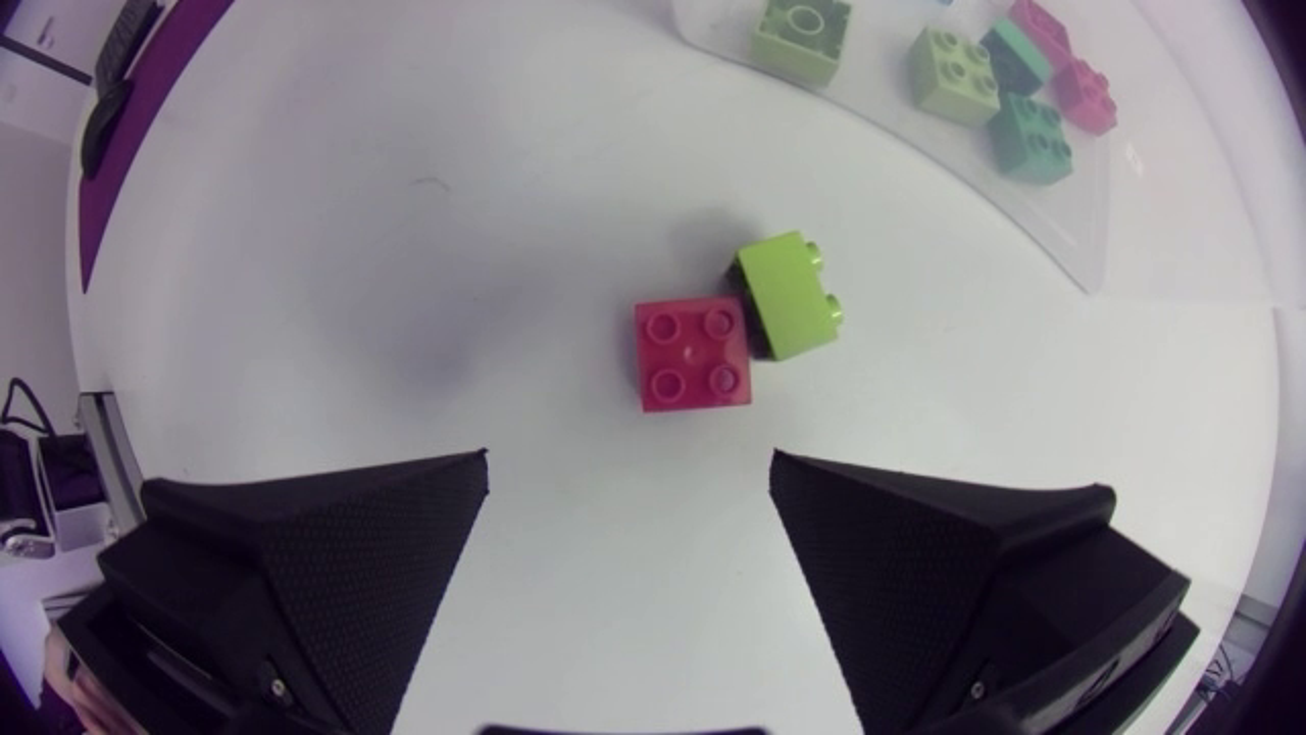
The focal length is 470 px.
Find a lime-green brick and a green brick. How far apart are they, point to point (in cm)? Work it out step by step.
Lime-green brick: pixel (800, 315), depth ≈ 11.7 cm
Green brick: pixel (800, 31), depth ≈ 12.4 cm
Gap across the image ≈ 9.9 cm
Depth gap = 12.4 − 11.7 = 0.7 cm
Distance = √(gap across the image² + depth gap²) = √(9.9² + 0.7²) = 9.9 cm
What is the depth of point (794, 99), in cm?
14.9
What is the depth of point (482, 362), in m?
0.156
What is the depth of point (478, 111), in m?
0.159
